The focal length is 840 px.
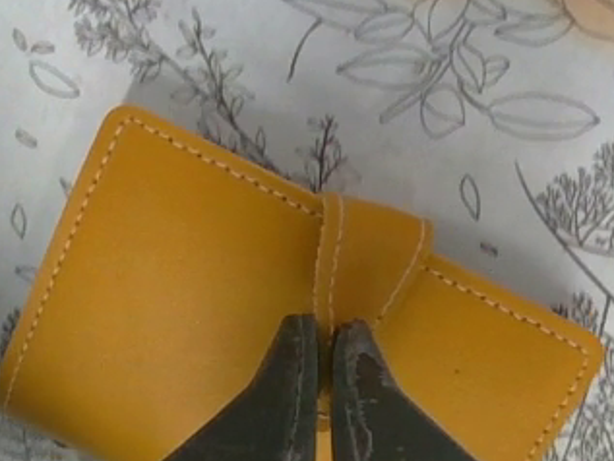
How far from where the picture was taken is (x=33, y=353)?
0.558 feet

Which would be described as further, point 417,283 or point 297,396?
point 417,283

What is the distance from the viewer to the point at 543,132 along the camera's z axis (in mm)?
159

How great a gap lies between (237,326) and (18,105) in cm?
6.5

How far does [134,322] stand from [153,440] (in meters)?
0.025

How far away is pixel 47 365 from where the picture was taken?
0.558 feet

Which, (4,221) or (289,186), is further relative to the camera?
(4,221)

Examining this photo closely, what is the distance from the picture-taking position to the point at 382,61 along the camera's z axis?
0.160 metres

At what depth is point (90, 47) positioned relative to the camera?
16.8 centimetres

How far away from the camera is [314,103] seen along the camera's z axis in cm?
16.4

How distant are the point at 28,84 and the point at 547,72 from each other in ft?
0.338

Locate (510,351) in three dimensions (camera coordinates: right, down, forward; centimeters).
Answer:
(3.9, 2.3, 16.1)

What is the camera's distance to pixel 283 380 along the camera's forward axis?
108 millimetres

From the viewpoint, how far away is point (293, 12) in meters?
0.160

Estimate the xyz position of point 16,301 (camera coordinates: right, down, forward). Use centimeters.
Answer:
(-6.4, 1.6, 18.8)

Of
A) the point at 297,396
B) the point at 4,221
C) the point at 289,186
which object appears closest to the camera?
the point at 297,396

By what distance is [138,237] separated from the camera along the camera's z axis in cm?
16.3

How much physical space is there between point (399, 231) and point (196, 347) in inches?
1.80

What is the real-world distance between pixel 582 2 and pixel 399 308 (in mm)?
66

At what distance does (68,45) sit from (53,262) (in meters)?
0.043

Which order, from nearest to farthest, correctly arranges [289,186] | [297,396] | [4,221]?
1. [297,396]
2. [289,186]
3. [4,221]

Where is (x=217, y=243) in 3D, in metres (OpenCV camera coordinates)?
(-0.017, 0.002, 0.160)
